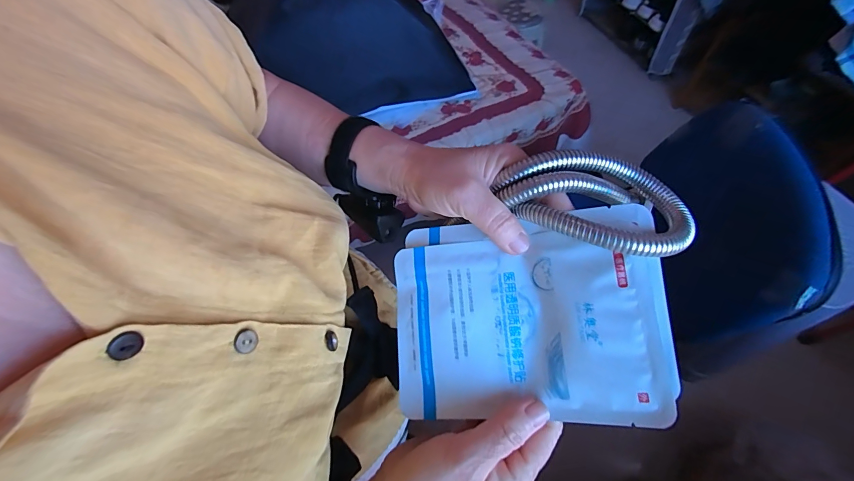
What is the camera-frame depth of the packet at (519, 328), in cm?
25.2
